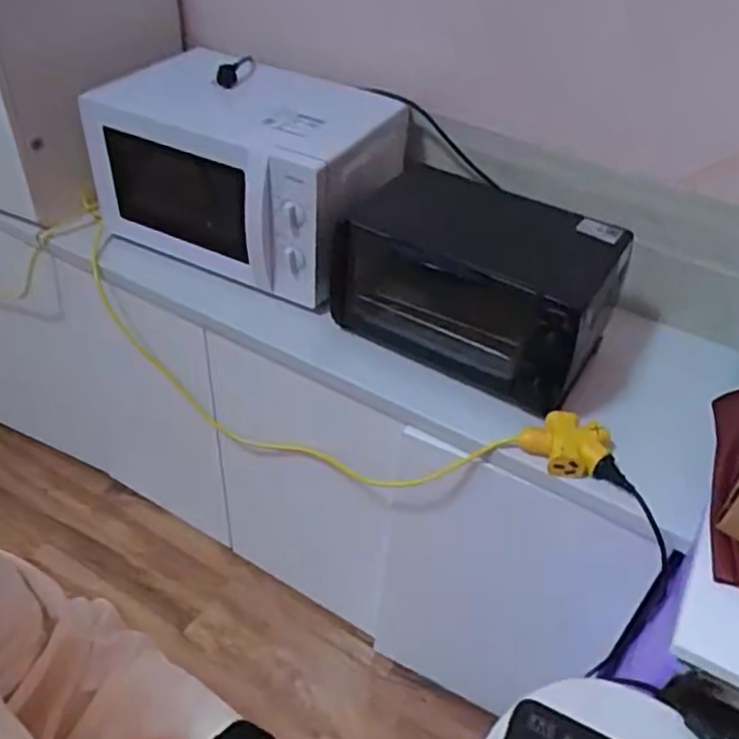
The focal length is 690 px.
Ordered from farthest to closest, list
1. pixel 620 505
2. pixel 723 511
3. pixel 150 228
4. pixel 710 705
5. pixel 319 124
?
pixel 150 228, pixel 319 124, pixel 620 505, pixel 723 511, pixel 710 705

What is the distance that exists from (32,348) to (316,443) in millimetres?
688

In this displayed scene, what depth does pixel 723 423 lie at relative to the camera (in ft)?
2.916

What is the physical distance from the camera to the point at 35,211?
3.741ft

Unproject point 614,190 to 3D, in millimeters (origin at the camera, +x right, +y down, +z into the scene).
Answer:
(354, -259, 1000)

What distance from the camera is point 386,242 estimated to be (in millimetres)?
883

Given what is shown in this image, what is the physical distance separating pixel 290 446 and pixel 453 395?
312mm

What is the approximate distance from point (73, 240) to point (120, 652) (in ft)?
2.971

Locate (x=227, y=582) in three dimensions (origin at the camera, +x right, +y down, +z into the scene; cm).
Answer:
(-30.3, 45.4, 147.6)

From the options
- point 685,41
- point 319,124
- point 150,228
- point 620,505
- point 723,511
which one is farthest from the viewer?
point 150,228

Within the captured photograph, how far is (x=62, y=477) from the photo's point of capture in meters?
1.584

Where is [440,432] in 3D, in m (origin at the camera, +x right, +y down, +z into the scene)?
(0.097, 0.086, 0.942)

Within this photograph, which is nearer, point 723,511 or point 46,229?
point 723,511

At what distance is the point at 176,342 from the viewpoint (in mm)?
1139

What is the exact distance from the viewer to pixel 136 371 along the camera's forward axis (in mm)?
1346

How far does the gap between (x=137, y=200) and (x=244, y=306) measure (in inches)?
9.49

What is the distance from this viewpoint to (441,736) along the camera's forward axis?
4.194 ft

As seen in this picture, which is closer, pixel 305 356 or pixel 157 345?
pixel 305 356

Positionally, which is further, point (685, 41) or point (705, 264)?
point (705, 264)

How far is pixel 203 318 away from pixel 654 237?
0.703 m

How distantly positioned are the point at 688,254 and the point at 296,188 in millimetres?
602

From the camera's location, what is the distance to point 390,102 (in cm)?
107.7

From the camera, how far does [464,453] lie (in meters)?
0.943
